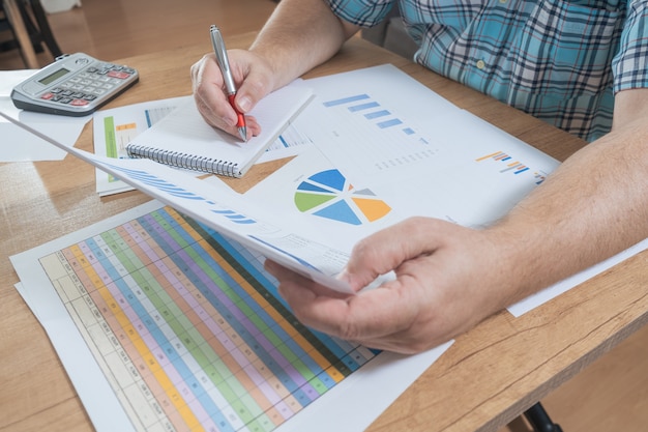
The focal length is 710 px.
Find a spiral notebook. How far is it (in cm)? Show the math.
Position in the image: (213, 142)
Endpoints: (130, 156), (311, 98)
Span in the image = √((311 − 130)² + (156 − 98)²) = 190 px
True span ≈ 19.5 cm
Distance from the camera = focal length × true span / span in the image = 710 × 19.5 / 190 = 72.9 cm
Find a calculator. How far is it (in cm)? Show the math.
Position in the image: (72, 86)
Endpoints: (11, 97), (138, 75)
Span in the image = √((138 − 11)² + (97 − 75)²) = 129 px
True span ≈ 14.9 cm
Distance from the camera = focal length × true span / span in the image = 710 × 14.9 / 129 = 82.0 cm
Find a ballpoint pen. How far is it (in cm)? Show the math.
Position in the image: (227, 77)
Endpoints: (212, 24), (245, 140)
Span in the image = √((245 − 212)² + (140 − 24)²) = 121 px
True span ≈ 12.5 cm
Distance from the camera = focal length × true span / span in the image = 710 × 12.5 / 121 = 73.3 cm
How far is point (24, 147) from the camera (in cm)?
73.8
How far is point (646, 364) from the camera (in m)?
1.086
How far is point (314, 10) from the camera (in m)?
0.911
